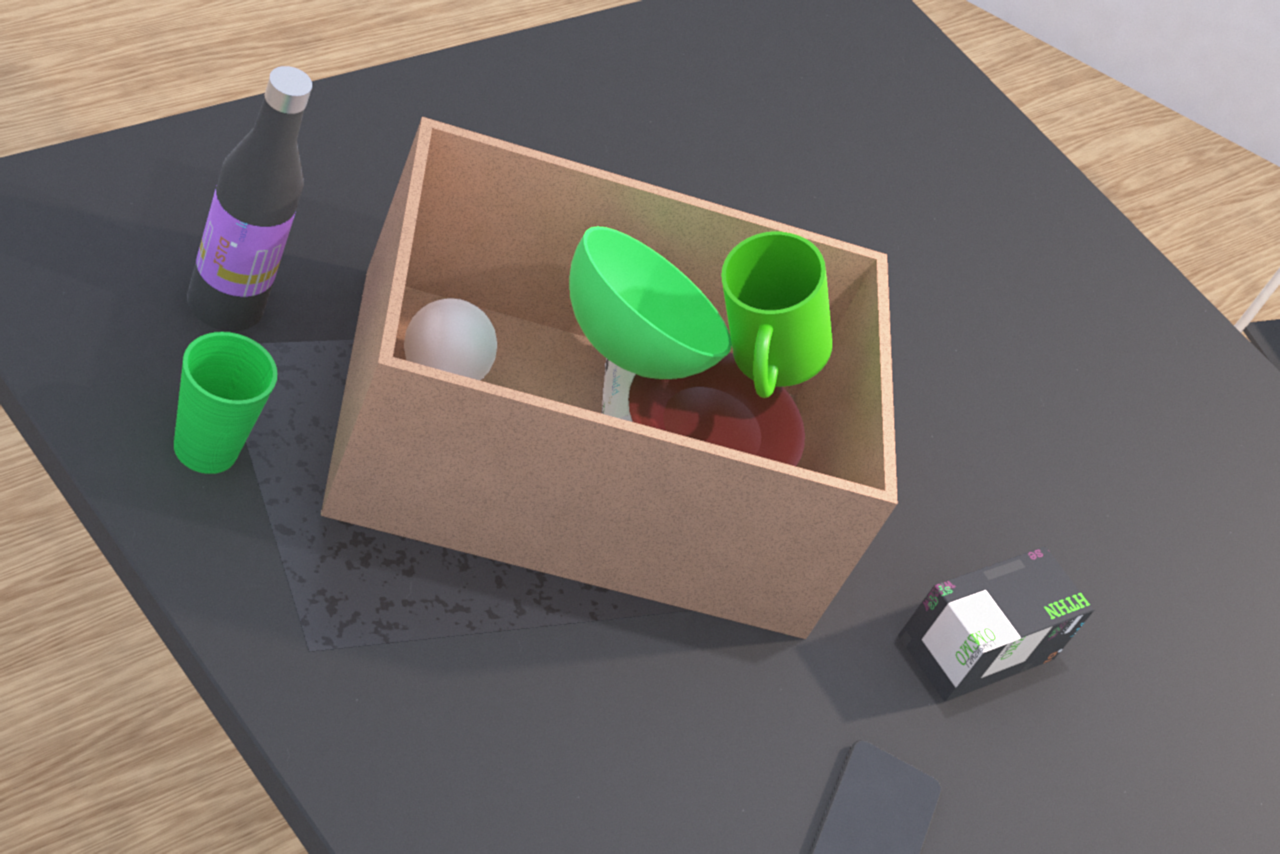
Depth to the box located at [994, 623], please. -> It's roughly 1.67 m from the lens.
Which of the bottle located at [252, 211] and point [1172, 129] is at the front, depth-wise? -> The bottle located at [252, 211] is the nearer one.
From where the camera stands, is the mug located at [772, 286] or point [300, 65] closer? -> Closer: the mug located at [772, 286]
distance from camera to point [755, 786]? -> 1.59 m from the camera.
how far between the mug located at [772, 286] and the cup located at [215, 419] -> The distance is about 0.43 m.
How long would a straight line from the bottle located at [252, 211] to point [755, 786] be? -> Around 0.55 m.
